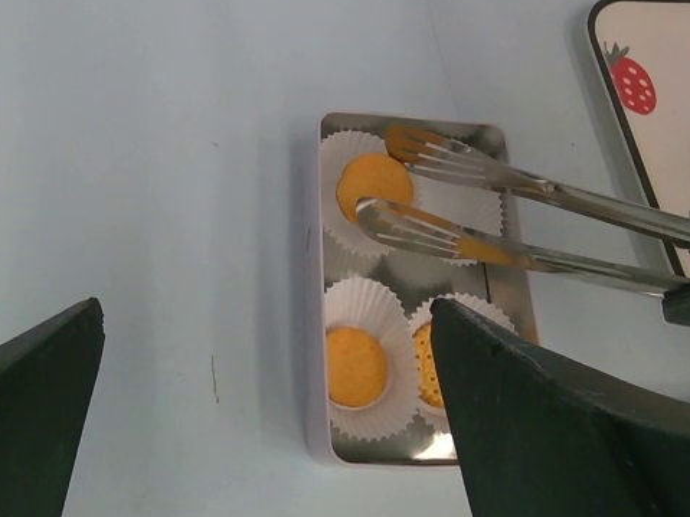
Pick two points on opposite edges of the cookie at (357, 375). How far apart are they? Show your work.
Actual size: about 4.2 cm
Opposite edges: (357, 329), (357, 406)
Size in pixels = 406 - 329 = 77 px
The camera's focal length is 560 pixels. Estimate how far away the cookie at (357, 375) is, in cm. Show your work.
Distance = focal length * actual size / size in pixels = 560 * 4.2 / 77 = 30.5 cm
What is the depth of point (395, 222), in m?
0.288
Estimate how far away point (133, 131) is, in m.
0.352
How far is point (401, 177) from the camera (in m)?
0.313
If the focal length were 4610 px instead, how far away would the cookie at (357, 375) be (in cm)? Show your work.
Distance = focal length * actual size / size in pixels = 4610 * 4.2 / 77 = 251.5 cm
